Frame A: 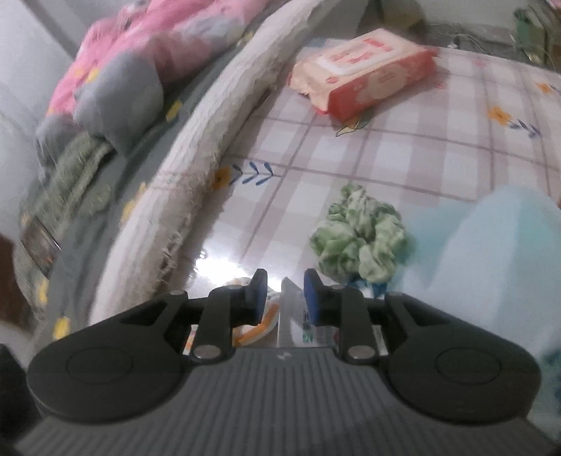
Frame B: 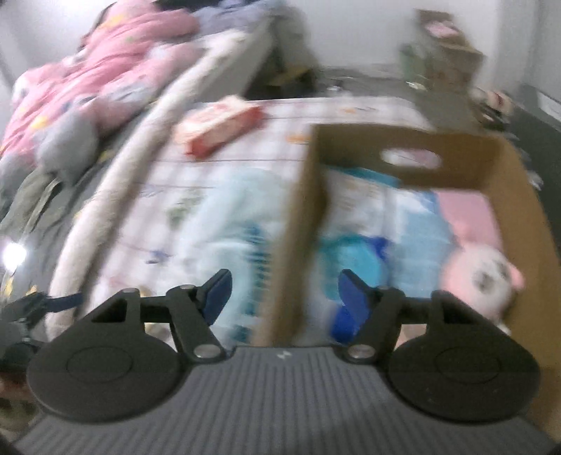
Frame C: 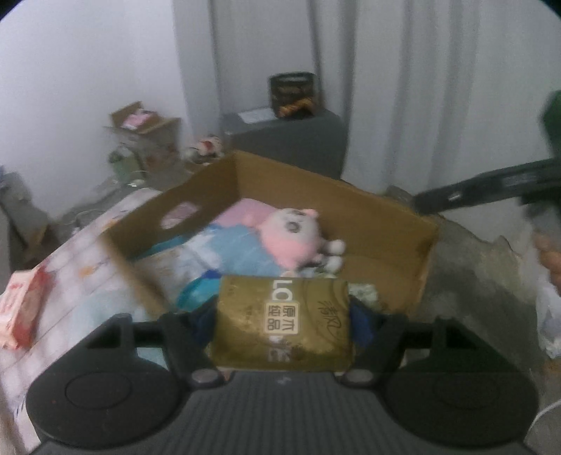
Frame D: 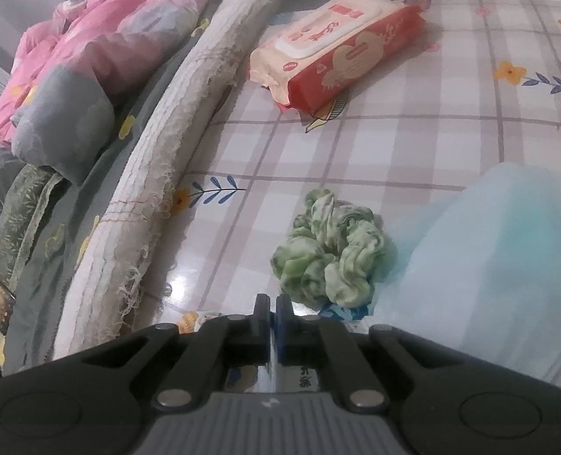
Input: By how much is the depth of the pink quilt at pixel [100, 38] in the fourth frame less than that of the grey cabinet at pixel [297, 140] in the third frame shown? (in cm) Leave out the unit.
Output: 76.7
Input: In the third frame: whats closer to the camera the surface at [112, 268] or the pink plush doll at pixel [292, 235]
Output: pink plush doll at pixel [292, 235]
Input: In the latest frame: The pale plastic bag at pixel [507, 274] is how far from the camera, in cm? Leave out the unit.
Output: 8.9
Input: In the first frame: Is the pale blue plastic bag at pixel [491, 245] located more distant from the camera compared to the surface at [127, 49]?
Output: no
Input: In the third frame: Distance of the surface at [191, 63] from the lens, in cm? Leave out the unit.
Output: 126.4
